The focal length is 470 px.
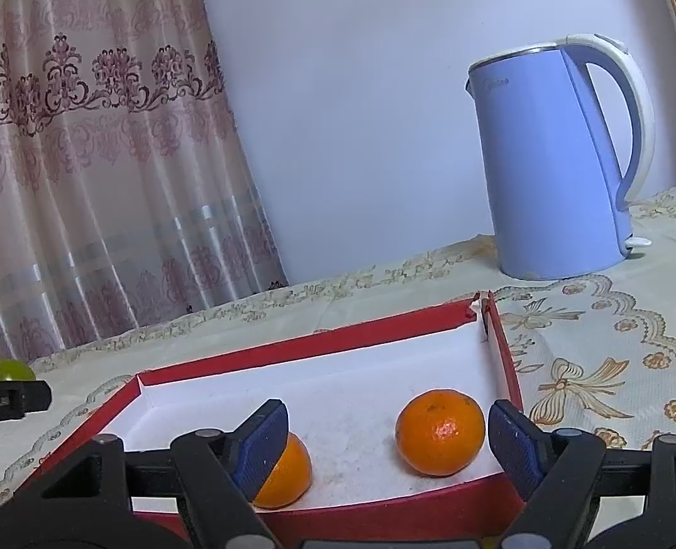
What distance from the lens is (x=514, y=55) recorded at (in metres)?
0.386

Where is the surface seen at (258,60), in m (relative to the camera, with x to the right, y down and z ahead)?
(-0.245, -0.626, 1.268)

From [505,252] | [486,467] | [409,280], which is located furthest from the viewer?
[409,280]

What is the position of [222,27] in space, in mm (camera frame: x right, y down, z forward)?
(-375, -768, 1298)

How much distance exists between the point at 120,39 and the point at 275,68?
0.473 metres

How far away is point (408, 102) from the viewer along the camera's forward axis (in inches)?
42.31

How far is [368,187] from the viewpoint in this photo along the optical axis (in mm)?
1211

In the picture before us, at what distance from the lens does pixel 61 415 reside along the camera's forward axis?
45.8 centimetres

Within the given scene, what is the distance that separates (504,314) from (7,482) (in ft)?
1.573

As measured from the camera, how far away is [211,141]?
1.369 m

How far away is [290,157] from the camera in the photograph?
4.319 ft

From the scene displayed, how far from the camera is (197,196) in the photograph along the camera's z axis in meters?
1.326

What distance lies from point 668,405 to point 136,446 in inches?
14.36

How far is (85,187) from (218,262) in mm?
473

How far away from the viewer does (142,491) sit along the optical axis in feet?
0.282

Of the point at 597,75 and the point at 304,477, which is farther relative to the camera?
the point at 597,75

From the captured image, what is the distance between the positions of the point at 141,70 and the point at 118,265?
58.7 centimetres

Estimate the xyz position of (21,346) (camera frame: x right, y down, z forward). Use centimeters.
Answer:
(-74.3, 15.5, 90.7)

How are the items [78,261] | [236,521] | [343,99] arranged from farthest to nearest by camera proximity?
[343,99]
[78,261]
[236,521]

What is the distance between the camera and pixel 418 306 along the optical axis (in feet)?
1.533

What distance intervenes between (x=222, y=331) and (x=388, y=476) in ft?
1.312

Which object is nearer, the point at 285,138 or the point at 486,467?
the point at 486,467

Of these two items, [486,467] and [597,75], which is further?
[597,75]
